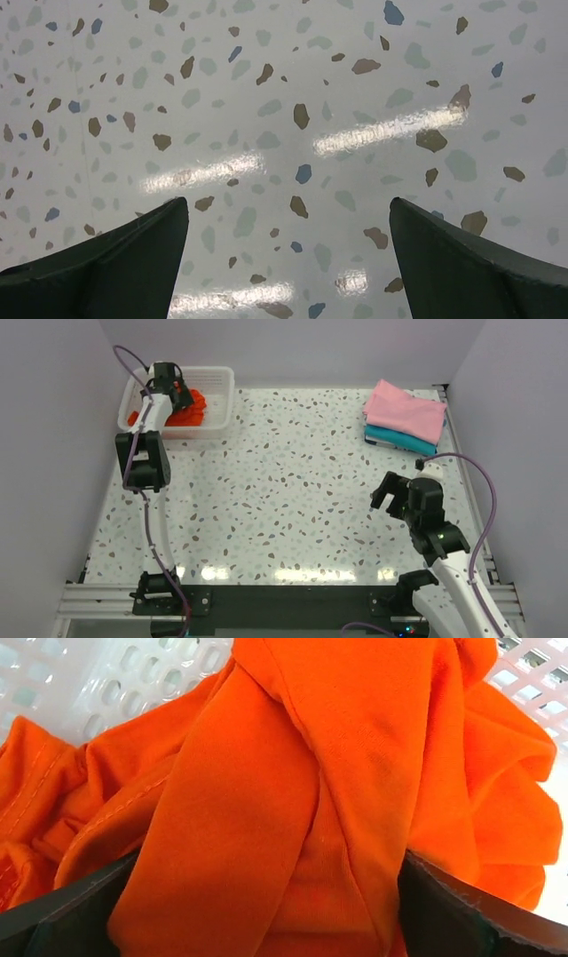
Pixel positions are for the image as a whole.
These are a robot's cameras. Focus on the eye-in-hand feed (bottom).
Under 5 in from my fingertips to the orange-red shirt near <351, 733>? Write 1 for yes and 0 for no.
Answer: 1
